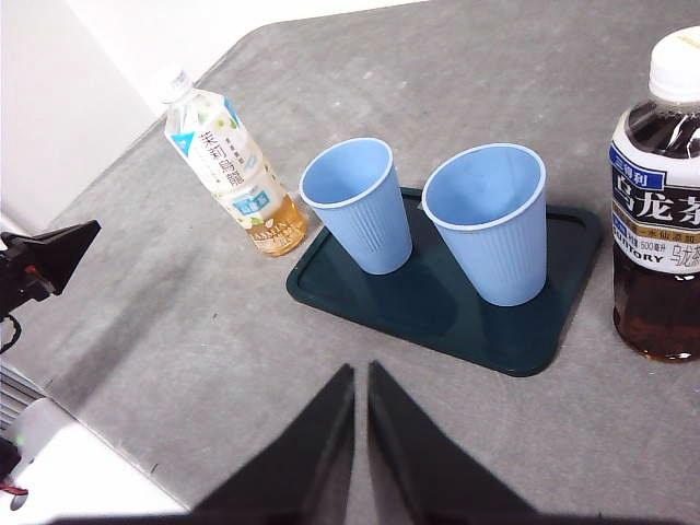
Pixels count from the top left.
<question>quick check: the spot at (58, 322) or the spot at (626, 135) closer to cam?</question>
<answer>The spot at (626, 135).</answer>
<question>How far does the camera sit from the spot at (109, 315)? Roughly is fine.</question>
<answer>59 cm.</answer>
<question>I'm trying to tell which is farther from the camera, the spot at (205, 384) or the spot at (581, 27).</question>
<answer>The spot at (581, 27).</answer>
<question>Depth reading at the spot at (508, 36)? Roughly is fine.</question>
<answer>65 cm.</answer>
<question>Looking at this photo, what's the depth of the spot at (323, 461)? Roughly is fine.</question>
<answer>8 cm.</answer>
